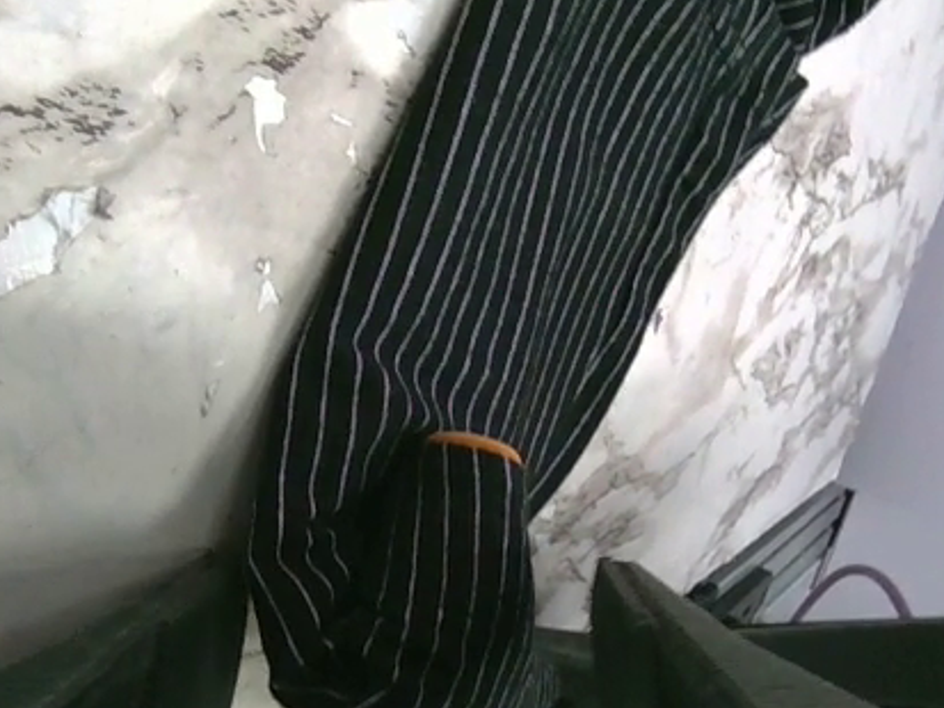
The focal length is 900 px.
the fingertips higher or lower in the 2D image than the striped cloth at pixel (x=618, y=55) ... lower
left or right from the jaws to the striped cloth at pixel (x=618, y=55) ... right
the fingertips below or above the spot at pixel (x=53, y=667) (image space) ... above
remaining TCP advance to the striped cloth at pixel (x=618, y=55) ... 8.6 cm
